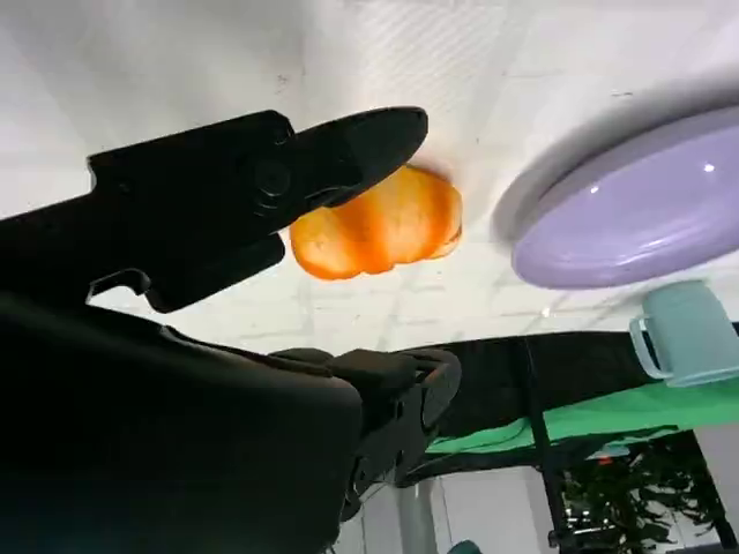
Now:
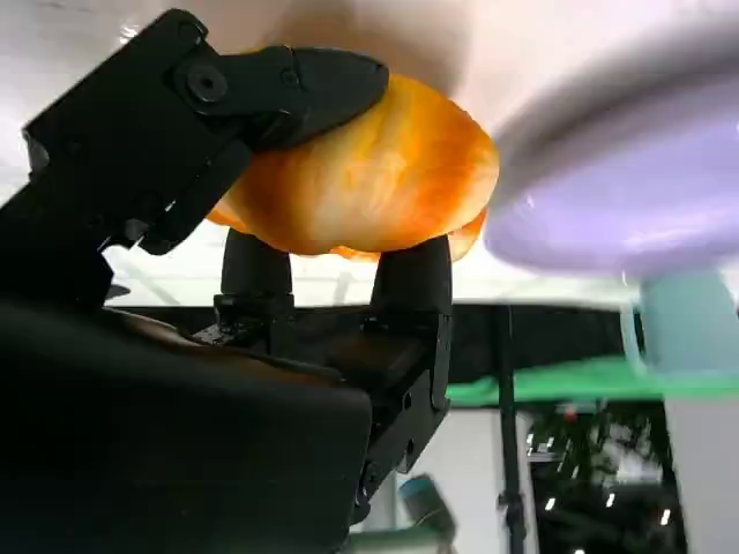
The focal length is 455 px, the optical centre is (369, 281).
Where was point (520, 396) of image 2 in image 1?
[553, 438]
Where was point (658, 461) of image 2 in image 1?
[710, 521]
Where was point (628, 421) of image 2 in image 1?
[668, 478]
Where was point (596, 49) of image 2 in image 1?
[571, 122]
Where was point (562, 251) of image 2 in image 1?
[571, 272]
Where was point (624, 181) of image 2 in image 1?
[608, 210]
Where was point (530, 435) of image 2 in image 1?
[569, 503]
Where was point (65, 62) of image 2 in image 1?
hidden
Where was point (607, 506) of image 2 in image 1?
out of view
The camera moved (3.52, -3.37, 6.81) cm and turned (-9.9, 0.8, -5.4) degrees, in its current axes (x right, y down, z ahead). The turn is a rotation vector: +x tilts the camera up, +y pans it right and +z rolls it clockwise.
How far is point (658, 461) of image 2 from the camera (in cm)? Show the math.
Same point in image 1: (710, 521)
Lens distortion: small
Without the rotation = (710, 521) rotated by (9.9, -0.8, 5.4) degrees = (657, 454)
Disparity in y = 454 - 461 = -7 px, too small to triangulate
Depth ≈ 379.2 cm
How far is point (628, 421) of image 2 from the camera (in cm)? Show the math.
Same point in image 1: (668, 478)
Lens distortion: small
Without the rotation = (668, 478) rotated by (9.9, -0.8, 5.4) degrees = (626, 414)
Disparity in y = 414 - 421 = -7 px, too small to triangulate
Depth ≈ 389.5 cm
